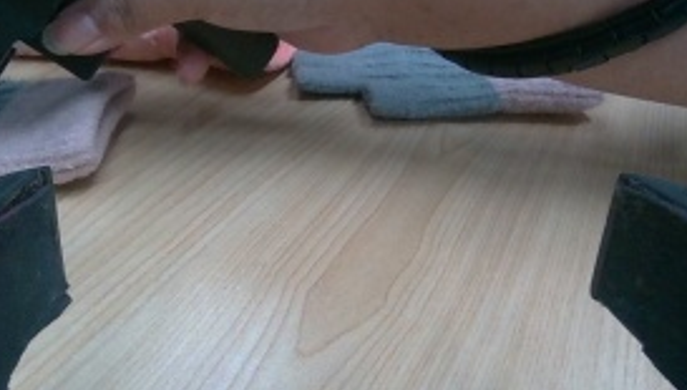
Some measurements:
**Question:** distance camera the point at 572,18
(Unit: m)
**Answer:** 0.199 meters.

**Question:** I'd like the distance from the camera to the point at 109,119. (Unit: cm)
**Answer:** 22.4 centimeters.

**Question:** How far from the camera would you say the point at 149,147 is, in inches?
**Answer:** 9.2 inches.

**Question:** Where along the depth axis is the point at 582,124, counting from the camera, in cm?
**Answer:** 28.8 centimeters.

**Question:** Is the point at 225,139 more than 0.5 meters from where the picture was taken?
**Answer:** Nope.

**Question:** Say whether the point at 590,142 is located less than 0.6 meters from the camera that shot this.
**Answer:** Yep.

